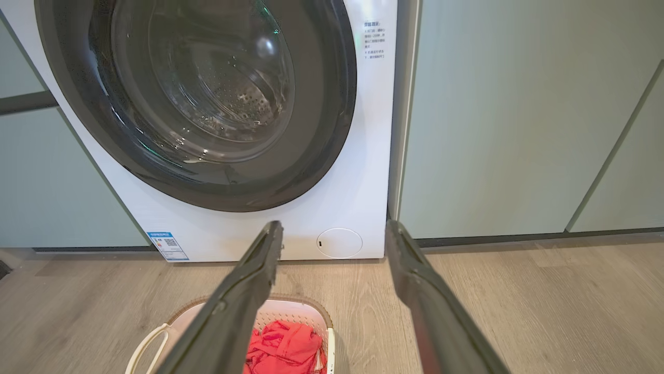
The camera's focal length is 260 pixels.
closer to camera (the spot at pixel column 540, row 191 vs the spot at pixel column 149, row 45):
the spot at pixel column 149, row 45
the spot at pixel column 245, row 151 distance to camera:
50.1 centimeters
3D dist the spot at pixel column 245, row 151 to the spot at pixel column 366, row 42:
29.0 centimeters
